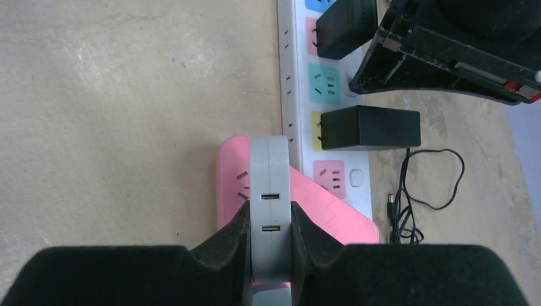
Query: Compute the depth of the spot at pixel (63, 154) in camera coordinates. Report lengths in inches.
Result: about 7.0 in
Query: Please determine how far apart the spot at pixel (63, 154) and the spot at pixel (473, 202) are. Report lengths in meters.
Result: about 0.481 m
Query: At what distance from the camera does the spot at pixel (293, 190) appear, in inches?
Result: about 7.3 in
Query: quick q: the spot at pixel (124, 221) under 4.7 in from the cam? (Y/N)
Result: N
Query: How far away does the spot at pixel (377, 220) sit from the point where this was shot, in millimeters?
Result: about 305 mm
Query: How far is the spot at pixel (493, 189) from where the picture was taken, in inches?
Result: about 16.8 in
